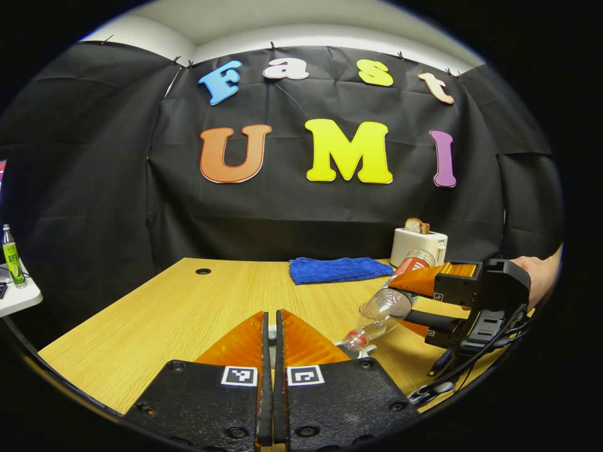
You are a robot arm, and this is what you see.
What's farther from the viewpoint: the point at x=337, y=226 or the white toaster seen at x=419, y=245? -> The point at x=337, y=226 is further away.
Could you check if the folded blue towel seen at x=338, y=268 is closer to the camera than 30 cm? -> no
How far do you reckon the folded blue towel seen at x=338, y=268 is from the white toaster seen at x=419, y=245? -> It's about 27.0 cm.
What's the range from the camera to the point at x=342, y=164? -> About 67.5 cm.
